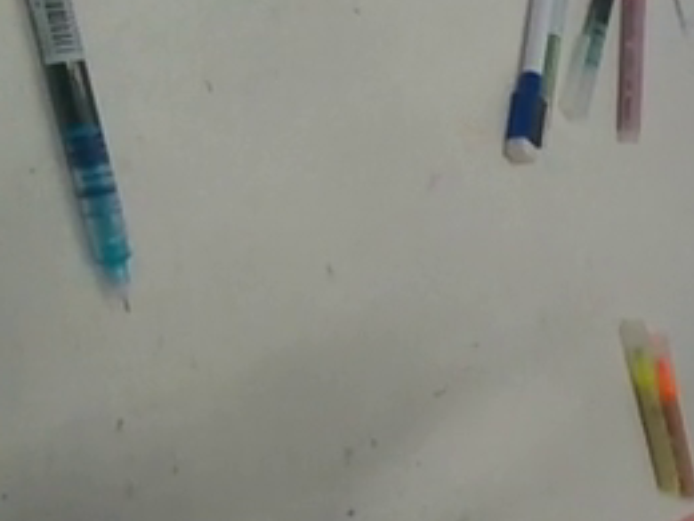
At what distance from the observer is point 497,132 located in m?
0.458

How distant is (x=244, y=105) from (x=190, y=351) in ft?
0.258

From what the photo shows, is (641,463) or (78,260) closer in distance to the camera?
(78,260)

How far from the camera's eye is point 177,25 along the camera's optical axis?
31.8 cm

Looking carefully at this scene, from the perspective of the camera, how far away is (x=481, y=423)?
43.9 cm

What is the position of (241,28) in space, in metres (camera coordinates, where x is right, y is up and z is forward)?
(-0.031, 0.069, 0.338)

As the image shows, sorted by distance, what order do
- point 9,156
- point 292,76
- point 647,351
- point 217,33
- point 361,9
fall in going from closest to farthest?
point 9,156
point 217,33
point 292,76
point 361,9
point 647,351

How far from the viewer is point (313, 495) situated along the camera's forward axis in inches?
13.88

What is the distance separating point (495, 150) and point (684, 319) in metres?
0.242

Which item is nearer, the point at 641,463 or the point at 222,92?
the point at 222,92

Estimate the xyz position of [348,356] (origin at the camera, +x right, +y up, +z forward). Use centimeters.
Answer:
(0.1, -3.4, 37.1)

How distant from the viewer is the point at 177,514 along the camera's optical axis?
1.002ft

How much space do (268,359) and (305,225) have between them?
0.157 ft

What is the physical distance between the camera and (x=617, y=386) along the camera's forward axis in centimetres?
55.0

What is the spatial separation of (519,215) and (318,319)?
0.482 feet

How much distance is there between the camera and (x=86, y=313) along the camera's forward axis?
0.940 feet

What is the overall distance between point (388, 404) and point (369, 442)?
1.7 cm

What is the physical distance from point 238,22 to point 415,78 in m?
0.094

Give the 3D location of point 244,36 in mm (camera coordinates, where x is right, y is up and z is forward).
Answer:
(-30, 67, 339)

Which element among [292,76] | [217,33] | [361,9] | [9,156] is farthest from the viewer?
[361,9]

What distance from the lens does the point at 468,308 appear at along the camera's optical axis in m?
0.434

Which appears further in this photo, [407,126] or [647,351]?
[647,351]

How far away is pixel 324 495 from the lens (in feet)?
1.169
